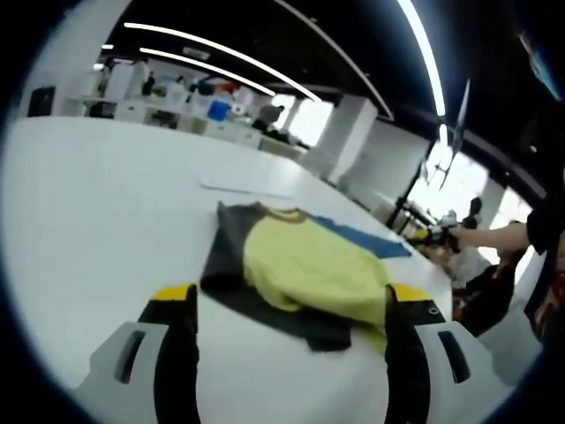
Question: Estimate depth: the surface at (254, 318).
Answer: 0.16 meters

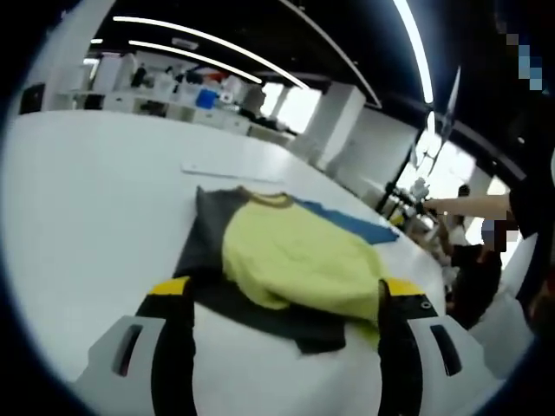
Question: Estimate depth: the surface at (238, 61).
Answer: 4.58 meters

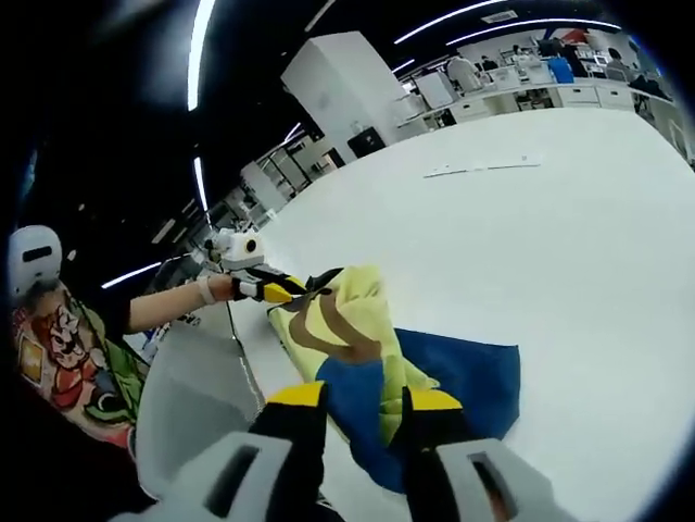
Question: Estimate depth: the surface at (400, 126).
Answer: 2.29 meters

